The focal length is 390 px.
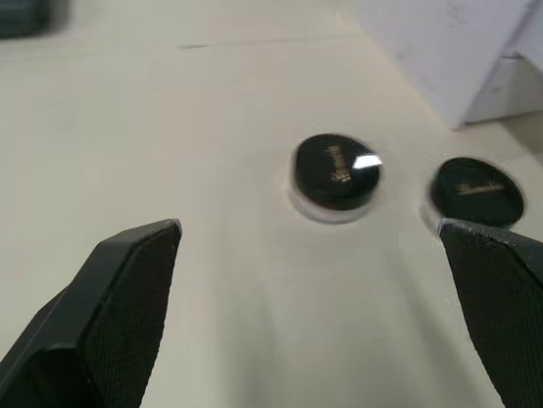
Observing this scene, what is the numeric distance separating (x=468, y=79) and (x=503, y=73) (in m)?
0.022

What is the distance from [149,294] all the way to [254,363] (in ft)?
0.377

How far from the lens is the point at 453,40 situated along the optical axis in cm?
27.3

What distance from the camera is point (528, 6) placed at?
8.66 inches

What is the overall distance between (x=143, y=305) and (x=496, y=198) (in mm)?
214

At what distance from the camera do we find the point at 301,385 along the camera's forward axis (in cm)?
17.2

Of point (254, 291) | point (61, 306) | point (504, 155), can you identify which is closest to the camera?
point (61, 306)

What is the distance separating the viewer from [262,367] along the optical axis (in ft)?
0.581

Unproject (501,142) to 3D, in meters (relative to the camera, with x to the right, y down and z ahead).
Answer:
(0.180, -0.048, 0.297)

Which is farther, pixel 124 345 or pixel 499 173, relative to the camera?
pixel 499 173

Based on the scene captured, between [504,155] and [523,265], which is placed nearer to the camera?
[523,265]

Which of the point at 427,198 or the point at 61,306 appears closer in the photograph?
the point at 61,306

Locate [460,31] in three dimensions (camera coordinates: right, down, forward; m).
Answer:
(0.133, -0.121, 0.266)

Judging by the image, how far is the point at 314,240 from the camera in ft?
0.749

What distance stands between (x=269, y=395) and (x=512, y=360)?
12.0 cm

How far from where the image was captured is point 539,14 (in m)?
0.221

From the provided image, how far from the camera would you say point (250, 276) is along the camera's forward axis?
209 mm

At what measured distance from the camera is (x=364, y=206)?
23.1 cm

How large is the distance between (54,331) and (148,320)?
0.89 inches

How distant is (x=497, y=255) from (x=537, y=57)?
216mm

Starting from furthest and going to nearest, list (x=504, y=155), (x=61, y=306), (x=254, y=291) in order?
(x=504, y=155), (x=254, y=291), (x=61, y=306)

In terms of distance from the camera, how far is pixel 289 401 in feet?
0.546

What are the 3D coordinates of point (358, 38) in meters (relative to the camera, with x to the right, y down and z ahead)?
(0.089, -0.169, 0.391)
